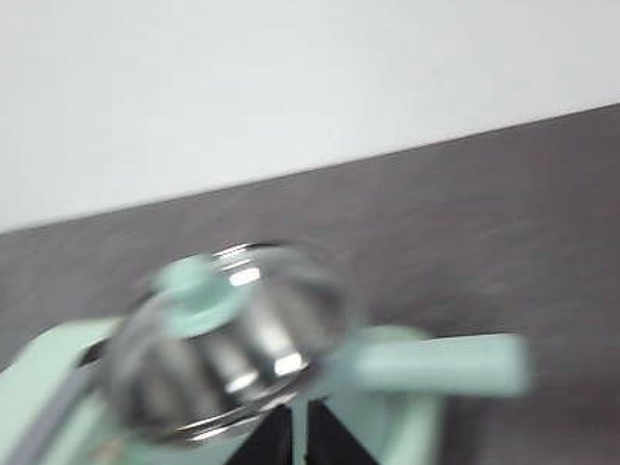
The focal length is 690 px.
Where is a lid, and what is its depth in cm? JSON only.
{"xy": [230, 335], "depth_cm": 37.5}
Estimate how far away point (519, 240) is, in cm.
59.5
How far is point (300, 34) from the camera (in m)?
0.773
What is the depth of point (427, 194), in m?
0.713
